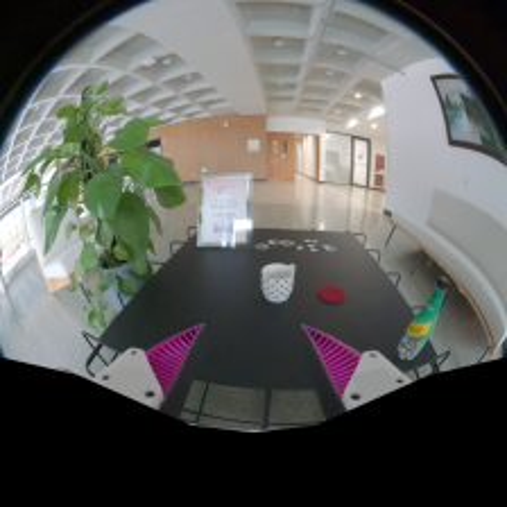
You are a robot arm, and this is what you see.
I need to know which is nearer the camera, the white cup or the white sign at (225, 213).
The white cup.
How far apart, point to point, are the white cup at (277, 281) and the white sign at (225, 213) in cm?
47.8 centimetres.
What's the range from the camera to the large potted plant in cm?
44.4 centimetres.
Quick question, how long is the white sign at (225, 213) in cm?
32.2 centimetres.
